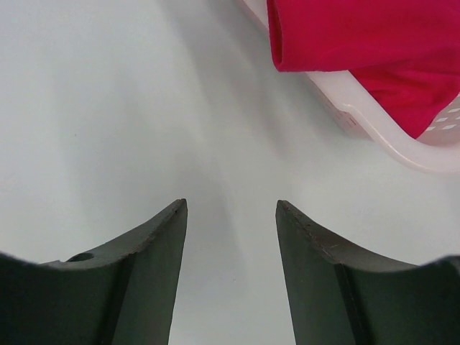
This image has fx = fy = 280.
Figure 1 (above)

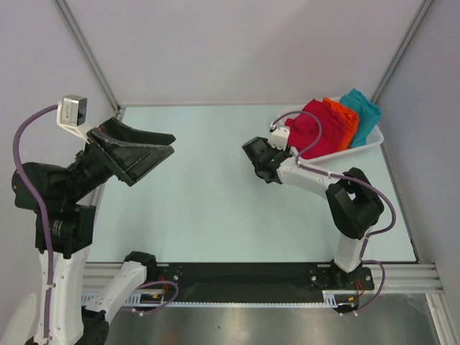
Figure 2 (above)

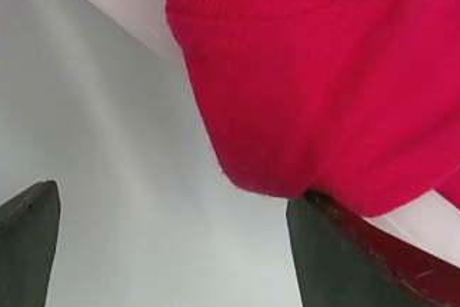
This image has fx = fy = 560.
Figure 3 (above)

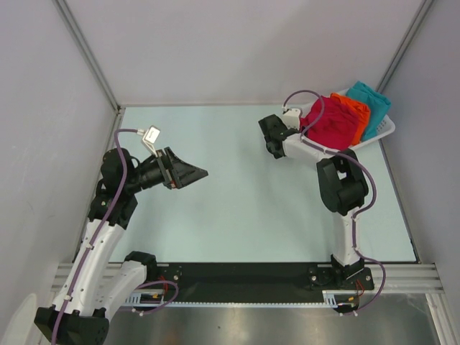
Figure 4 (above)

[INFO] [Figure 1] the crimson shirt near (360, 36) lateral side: Right.
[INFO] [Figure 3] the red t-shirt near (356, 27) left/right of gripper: Right.
